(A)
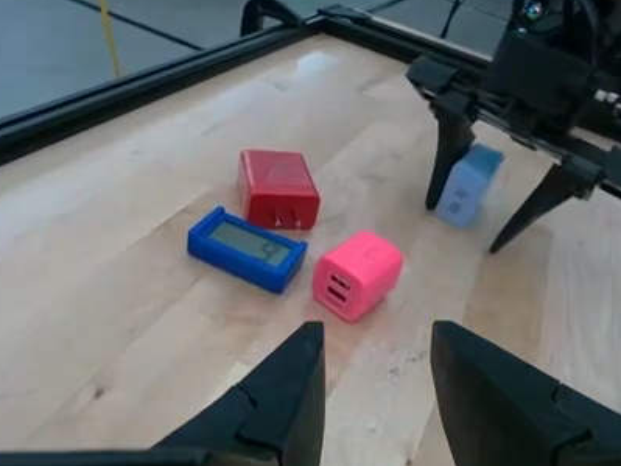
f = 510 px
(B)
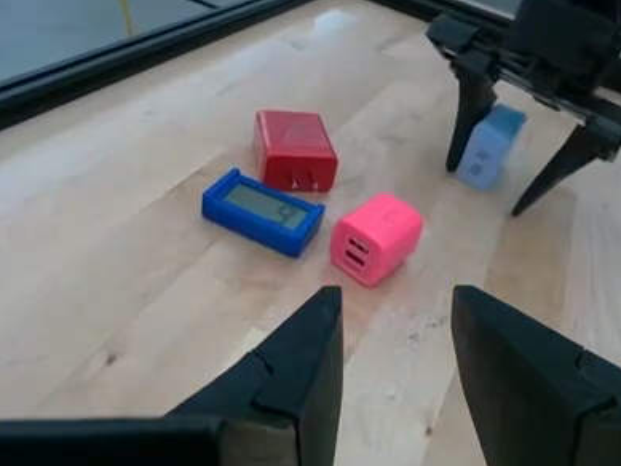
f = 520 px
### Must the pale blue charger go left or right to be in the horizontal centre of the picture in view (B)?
left

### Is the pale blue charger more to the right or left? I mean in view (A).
right

